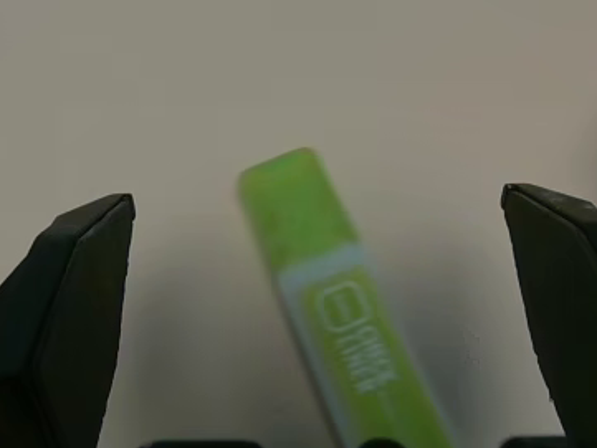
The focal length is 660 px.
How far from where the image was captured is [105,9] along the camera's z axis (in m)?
0.226

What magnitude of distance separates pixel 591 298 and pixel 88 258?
0.242 feet

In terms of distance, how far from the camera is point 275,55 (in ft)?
0.690

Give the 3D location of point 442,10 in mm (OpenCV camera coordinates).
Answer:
(47, -70, 214)

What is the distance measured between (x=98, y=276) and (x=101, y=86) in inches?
4.86

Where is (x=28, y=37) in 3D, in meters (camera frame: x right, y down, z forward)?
(-0.095, -0.066, 0.223)

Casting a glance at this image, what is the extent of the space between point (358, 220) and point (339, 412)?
52 millimetres

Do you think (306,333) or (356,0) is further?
(356,0)

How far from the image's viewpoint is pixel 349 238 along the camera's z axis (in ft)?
0.572

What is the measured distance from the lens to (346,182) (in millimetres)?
188

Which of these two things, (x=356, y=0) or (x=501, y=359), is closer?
(x=501, y=359)

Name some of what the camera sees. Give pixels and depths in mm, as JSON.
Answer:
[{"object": "light-green stick", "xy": [348, 318], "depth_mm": 165}]

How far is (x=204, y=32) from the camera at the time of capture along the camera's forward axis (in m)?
0.218

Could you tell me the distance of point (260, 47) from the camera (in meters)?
0.213

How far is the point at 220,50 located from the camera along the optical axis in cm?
21.3

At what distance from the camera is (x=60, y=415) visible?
0.084 m

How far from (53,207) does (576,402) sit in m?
0.149
